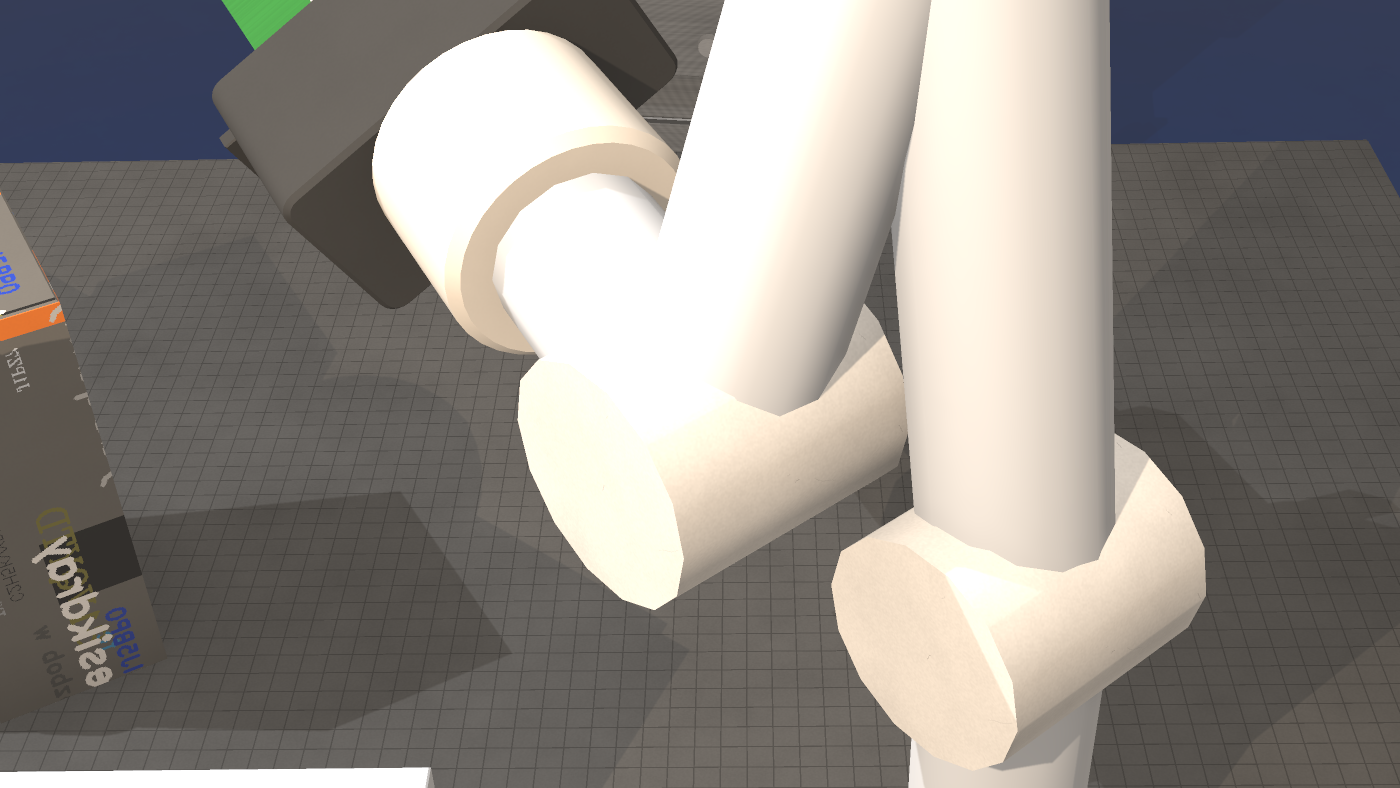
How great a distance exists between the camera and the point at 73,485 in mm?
587

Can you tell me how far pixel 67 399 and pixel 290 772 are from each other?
0.140 metres

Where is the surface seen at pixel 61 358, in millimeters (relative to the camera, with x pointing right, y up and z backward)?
(-200, 11, -560)

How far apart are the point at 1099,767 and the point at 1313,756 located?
7.1cm

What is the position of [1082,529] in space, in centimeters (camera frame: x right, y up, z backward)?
(8.5, -3.0, -40.0)

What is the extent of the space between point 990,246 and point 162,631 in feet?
1.344

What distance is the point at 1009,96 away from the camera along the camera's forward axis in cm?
34.3

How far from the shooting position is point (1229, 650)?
634mm

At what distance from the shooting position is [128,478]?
728mm

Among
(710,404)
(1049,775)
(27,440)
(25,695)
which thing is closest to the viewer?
(710,404)

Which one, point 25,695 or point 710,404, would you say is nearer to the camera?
point 710,404

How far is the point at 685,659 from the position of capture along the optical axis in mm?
638

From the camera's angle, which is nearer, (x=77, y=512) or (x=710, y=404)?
(x=710, y=404)

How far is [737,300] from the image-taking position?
36.8cm

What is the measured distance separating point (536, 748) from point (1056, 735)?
0.750 feet

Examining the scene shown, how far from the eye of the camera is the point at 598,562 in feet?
1.342

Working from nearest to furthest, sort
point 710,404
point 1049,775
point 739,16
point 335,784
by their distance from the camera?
point 739,16 < point 710,404 < point 1049,775 < point 335,784

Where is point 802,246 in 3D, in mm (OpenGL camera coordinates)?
(21, 30, -360)

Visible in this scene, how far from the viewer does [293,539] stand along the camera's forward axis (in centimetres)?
69.5

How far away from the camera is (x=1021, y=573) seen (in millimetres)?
399

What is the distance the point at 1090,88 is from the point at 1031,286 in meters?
0.042

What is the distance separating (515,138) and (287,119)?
0.280 feet
